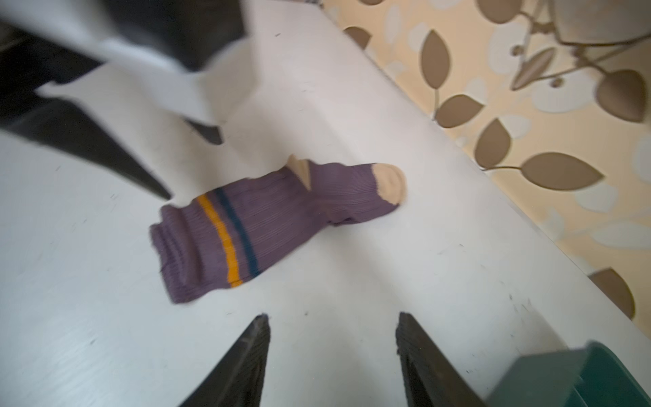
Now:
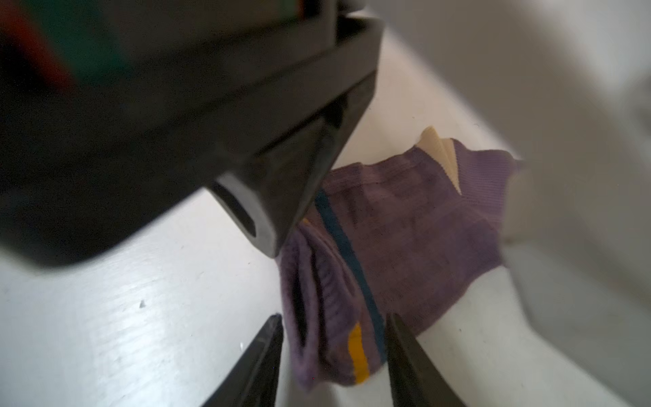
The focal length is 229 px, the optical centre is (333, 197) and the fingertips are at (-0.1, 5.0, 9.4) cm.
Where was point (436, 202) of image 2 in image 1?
[294, 196]
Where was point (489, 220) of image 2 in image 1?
[325, 203]
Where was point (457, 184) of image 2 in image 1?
[308, 185]
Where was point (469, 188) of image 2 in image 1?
[316, 186]
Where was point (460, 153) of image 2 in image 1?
[311, 167]
